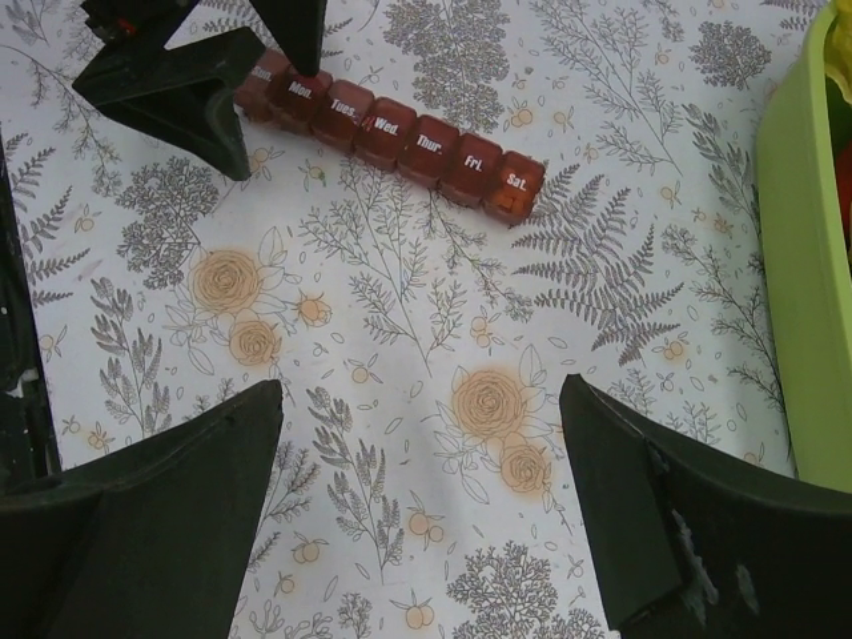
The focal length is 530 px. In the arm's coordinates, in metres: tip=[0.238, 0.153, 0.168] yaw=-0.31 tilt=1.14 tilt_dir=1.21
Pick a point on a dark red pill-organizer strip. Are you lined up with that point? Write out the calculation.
Dark red pill-organizer strip: pixel (380, 129)
Going straight down, the gripper lands at: (398, 429)
Gap right in the picture ≈ -0.015 m
Gap up in the picture ≈ 0.175 m
Picture right, in the arm's axes = (cos(yaw), sin(yaw)) = (cos(-0.31), sin(-0.31)) = (0.952, -0.305)
Picture up, in the arm's axes = (-sin(yaw), cos(yaw)) = (0.305, 0.952)
Move = gap right * picture right + gap up * picture up = -0.015 * (0.952, -0.305) + 0.175 * (0.305, 0.952) = (0.039, 0.171) m
New position = tip + move = (0.238, 0.153) + (0.039, 0.171) = (0.277, 0.324) m
Distance to move = sqrt(0.039^2 + 0.171^2) = 0.175 m
Lined up (within 0.02 m)? 0.175 >= 0.02, so no
